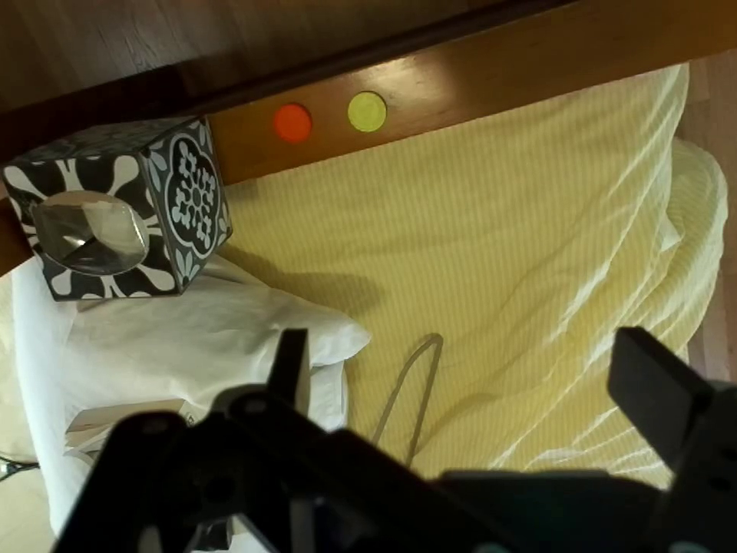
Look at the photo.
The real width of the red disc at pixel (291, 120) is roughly 36 millimetres.
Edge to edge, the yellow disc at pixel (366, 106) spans 34 millimetres.
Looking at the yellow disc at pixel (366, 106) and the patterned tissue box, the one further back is the yellow disc.
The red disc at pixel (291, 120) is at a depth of 519 millimetres.
